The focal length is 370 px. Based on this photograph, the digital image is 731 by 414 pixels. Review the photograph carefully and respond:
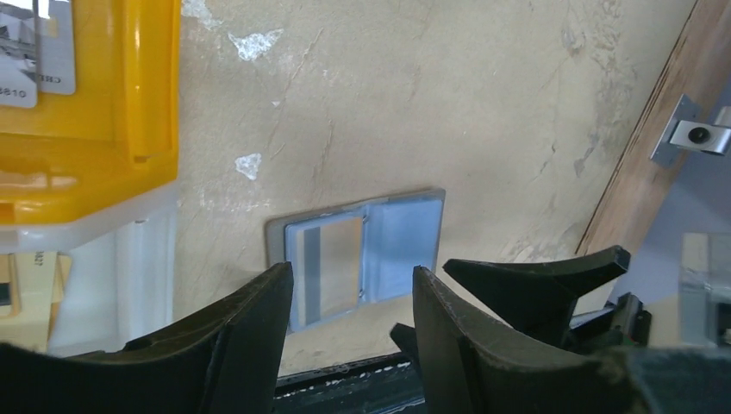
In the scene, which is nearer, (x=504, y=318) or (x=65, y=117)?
(x=65, y=117)

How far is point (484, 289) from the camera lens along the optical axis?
0.284 metres

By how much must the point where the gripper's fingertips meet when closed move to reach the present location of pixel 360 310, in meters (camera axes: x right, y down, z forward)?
(-0.002, 0.068, 0.195)

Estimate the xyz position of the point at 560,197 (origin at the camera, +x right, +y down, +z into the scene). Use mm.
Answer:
(243, -16, 474)

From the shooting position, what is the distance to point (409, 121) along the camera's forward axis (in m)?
0.290

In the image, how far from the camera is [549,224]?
483 mm

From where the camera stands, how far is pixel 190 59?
0.634 feet

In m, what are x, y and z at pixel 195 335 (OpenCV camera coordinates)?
(-0.037, 0.026, 0.077)

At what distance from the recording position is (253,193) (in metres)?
0.241

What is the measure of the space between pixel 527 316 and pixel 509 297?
0.061ft

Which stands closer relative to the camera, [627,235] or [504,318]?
[504,318]

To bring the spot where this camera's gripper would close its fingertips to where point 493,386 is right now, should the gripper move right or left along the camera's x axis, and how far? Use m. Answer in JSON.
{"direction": "right", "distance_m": 0.025}

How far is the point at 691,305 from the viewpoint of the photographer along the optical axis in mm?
148

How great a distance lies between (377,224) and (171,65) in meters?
0.181

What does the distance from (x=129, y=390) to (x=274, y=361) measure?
0.239ft

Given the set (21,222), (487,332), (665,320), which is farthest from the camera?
(665,320)

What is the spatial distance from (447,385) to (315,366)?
28.8 centimetres

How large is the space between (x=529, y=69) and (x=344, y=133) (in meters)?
0.205

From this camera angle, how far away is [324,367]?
345mm

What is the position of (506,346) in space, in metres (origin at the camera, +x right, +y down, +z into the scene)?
(0.026, 0.027, 0.072)

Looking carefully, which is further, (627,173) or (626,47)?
(627,173)

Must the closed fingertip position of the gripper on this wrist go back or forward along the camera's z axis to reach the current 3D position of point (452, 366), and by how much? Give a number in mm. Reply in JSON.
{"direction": "back", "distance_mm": 74}

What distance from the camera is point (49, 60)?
0.513 feet

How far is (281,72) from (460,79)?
15.3cm

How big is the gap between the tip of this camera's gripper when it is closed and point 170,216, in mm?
102

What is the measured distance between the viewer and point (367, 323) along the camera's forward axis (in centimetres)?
35.6

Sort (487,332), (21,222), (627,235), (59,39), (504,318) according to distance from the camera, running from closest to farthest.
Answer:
(487,332), (21,222), (59,39), (504,318), (627,235)
